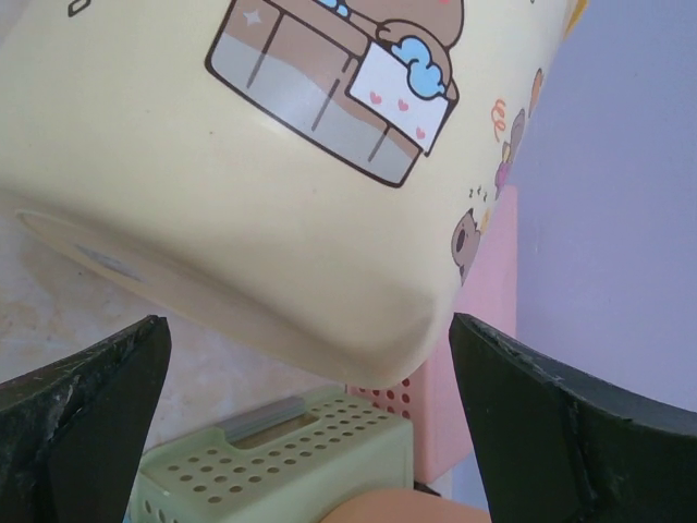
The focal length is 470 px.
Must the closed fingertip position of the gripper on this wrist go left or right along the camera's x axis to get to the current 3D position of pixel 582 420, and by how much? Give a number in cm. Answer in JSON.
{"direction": "right", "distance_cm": 5.2}

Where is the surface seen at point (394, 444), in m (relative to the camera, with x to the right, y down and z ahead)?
(0.035, 0.141, 0.366)

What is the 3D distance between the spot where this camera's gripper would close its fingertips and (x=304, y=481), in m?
0.184

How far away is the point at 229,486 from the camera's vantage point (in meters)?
0.270

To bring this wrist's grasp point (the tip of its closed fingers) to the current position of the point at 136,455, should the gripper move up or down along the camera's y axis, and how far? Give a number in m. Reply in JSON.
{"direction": "down", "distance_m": 0.030}

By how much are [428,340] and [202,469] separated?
0.668ft

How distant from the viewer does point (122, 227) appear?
0.114m

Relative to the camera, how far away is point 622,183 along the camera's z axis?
51.2 cm

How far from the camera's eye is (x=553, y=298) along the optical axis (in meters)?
0.561

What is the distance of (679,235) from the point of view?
19.04 inches

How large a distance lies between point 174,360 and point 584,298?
1.462ft

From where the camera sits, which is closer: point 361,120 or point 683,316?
point 361,120

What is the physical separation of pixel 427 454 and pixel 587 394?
344mm

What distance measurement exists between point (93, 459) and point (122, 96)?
0.084 m

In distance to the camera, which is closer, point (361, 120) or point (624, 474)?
point (624, 474)

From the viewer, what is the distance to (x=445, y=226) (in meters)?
0.144

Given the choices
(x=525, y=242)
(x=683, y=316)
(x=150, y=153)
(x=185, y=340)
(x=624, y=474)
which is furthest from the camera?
(x=525, y=242)

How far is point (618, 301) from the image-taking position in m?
0.520

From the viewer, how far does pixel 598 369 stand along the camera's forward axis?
535 mm

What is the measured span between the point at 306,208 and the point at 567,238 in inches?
19.69

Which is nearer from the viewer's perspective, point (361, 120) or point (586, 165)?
point (361, 120)

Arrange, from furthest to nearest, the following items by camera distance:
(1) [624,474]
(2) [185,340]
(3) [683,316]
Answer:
1. (3) [683,316]
2. (2) [185,340]
3. (1) [624,474]

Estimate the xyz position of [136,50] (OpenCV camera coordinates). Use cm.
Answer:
(-5.3, -5.2, 11.3)

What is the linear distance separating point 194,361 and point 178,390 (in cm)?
2.2

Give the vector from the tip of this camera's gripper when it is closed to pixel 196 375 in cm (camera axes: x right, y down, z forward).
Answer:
(-9.4, 5.8, 17.4)

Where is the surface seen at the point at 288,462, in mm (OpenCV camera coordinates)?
(-40, 132, 306)

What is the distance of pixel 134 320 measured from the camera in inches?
11.34
